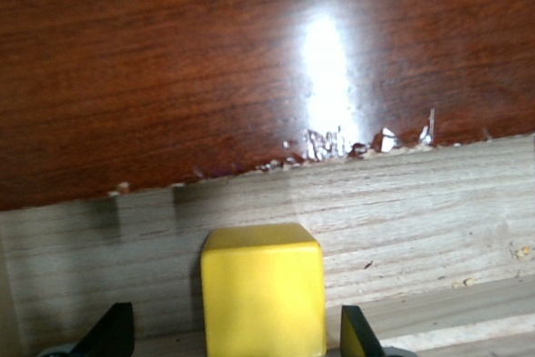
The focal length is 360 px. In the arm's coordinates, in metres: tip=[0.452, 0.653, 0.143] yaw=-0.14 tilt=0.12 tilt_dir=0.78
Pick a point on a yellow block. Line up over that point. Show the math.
Yellow block: pixel (262, 293)
Spot straight below the gripper: (240, 314)
Offset right in the image: about 0.009 m
Offset up in the image: about 0.015 m
Image right, in the arm's axes = (cos(yaw), sin(yaw)) = (cos(-0.14), sin(-0.14)) = (0.990, -0.140)
Image up, in the arm's axes = (-sin(yaw), cos(yaw)) = (0.140, 0.990)
Move = offset right * image right + offset up * image up = 0.009 * (0.990, -0.140) + 0.015 * (0.140, 0.990) = (0.011, 0.014) m
Goal = tip + move = (0.452, 0.653) + (0.011, 0.014) = (0.463, 0.667) m
Length of the move = sqrt(0.011^2 + 0.014^2) = 0.018 m
Lined up before moving (within 0.02 m)? 0.018 < 0.02, so yes
